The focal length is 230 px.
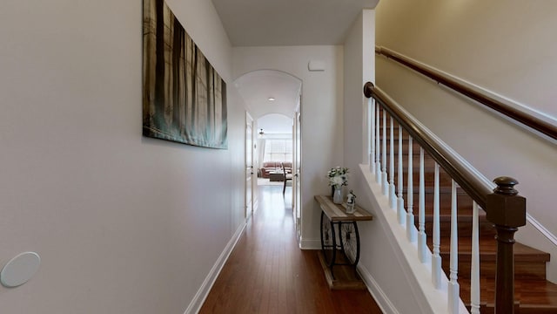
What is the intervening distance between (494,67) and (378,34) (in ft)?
7.81

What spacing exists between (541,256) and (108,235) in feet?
8.26

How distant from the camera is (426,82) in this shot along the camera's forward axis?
105 inches

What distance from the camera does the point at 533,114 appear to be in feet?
5.32

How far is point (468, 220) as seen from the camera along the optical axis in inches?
68.7

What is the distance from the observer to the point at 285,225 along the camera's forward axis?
397 centimetres

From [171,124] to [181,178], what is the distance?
1.26 ft

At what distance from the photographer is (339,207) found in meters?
2.37

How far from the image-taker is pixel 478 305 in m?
1.00

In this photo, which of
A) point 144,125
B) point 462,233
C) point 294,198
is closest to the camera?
point 144,125

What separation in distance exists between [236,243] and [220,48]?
243 centimetres

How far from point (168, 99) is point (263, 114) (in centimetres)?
459

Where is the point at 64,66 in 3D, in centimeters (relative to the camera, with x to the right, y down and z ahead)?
(-65, -27, 69)

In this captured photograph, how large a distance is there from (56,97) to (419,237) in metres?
1.81

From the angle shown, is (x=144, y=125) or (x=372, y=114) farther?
(x=372, y=114)

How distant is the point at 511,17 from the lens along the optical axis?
70.9 inches

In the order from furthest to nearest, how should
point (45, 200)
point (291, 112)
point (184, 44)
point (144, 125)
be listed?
point (291, 112) > point (184, 44) > point (144, 125) > point (45, 200)

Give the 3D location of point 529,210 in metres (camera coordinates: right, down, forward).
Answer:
(1.85, 0.39, 1.67)

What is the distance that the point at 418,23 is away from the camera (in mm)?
2855

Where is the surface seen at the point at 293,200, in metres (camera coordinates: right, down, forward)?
(0.32, 0.89, 4.71)

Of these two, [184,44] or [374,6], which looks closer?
[184,44]

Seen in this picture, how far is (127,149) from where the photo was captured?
986 millimetres

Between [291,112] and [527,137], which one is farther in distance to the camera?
[291,112]
